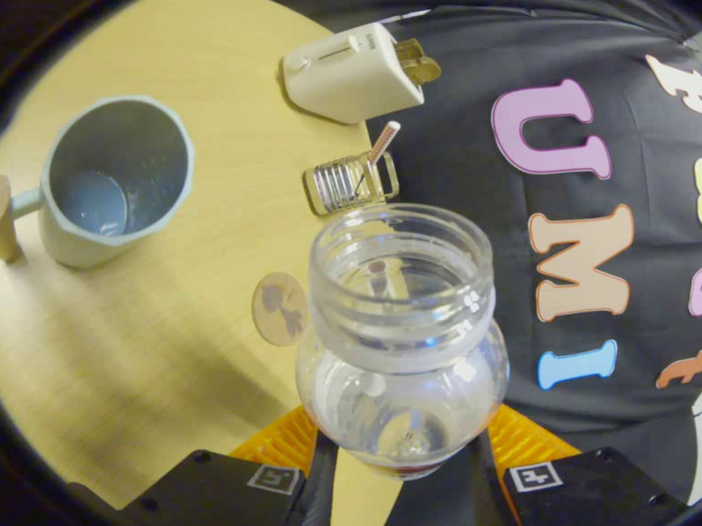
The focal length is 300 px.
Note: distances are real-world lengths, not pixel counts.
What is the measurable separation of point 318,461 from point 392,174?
413 mm

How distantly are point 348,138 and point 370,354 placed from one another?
551 mm

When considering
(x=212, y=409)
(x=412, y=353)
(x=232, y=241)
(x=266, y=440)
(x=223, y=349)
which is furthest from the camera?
(x=232, y=241)

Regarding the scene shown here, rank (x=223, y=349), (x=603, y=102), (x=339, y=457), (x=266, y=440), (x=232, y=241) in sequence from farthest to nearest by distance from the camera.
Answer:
1. (x=603, y=102)
2. (x=339, y=457)
3. (x=232, y=241)
4. (x=223, y=349)
5. (x=266, y=440)

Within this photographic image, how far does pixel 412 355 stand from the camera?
0.06m

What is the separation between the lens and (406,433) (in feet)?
0.24

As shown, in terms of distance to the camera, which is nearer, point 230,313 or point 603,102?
point 230,313

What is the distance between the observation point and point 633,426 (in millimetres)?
514

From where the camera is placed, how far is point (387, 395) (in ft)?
0.24

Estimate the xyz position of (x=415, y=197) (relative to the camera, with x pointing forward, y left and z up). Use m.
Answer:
(0.785, -0.172, 0.209)

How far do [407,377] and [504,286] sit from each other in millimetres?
758

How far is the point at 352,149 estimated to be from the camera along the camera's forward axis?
21.00 inches

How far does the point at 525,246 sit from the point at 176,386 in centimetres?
77.7

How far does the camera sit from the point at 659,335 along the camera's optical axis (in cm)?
48.5

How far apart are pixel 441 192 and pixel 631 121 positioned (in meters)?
0.61

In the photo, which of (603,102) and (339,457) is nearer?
(339,457)

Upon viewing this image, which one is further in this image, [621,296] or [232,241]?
[621,296]

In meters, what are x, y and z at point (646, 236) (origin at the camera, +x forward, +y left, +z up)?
(0.476, -0.744, 0.101)

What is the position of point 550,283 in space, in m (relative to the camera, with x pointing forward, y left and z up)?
(0.646, -0.515, -0.055)

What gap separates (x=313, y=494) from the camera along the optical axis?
60 millimetres

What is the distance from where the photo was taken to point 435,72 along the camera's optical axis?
1.271 feet

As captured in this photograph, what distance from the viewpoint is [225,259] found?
263mm

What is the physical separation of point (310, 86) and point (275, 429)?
429 mm
